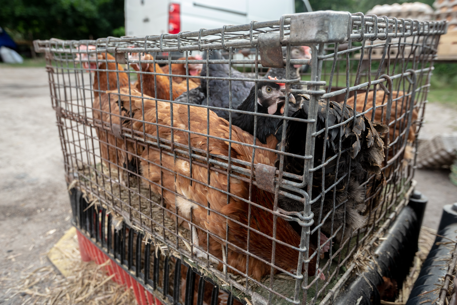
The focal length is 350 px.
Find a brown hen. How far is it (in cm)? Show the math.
Location: (217, 181)
Opposite edges: (146, 100), (289, 271)
Span in the image = sqrt((289 - 146)^2 + (271 - 100)^2) = 223 px
Actual span ≈ 33.0 cm
Distance from the camera = focal length * actual span / span in the image = 350 * 33.0 / 223 = 51.8 cm
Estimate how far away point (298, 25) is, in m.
0.327
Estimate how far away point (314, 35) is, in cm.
31.9
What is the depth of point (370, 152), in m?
0.475
